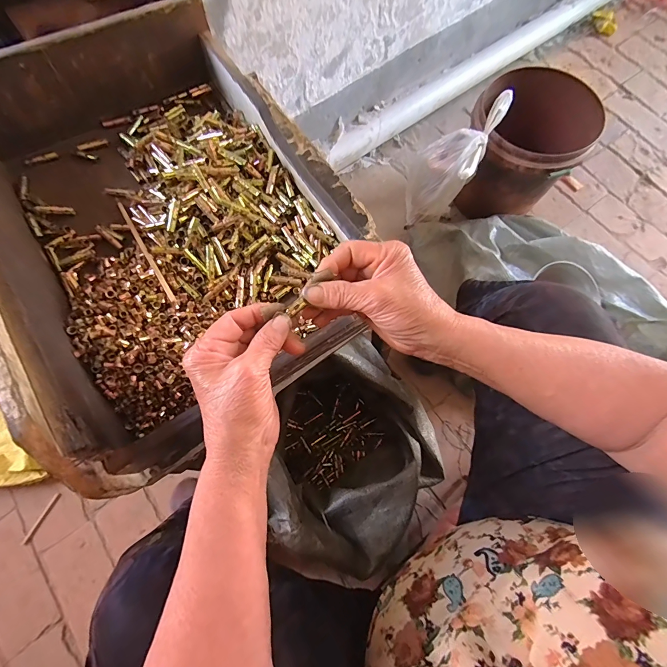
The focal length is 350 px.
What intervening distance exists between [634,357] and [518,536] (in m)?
0.188

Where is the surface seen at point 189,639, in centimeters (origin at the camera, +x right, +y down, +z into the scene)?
(-9.2, 19.5, 22.3)

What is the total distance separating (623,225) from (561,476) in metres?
0.932

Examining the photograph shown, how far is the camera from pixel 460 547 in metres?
0.338

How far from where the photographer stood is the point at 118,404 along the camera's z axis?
35.7 centimetres

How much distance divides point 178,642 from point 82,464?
151 mm

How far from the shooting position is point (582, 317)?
35.0cm

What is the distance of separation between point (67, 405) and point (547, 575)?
0.389m

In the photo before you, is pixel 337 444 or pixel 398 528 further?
pixel 337 444

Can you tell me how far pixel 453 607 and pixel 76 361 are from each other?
409mm

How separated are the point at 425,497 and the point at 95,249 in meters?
0.711

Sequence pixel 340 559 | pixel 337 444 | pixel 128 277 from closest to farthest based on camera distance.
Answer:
pixel 128 277 → pixel 340 559 → pixel 337 444

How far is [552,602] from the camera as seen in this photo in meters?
0.232

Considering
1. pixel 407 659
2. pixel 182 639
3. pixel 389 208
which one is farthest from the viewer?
pixel 389 208

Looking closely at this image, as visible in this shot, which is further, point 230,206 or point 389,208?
point 389,208

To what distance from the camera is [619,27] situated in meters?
1.069

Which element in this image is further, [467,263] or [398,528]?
[467,263]

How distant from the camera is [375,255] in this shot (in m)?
0.290

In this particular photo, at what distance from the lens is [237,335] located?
0.280 meters

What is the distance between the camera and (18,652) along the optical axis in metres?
0.624

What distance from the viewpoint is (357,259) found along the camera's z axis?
294 mm

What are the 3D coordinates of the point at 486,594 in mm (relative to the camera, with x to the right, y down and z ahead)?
(122, 208, 278)

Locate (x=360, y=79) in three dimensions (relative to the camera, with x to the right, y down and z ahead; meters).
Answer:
(0.064, -0.613, 0.844)
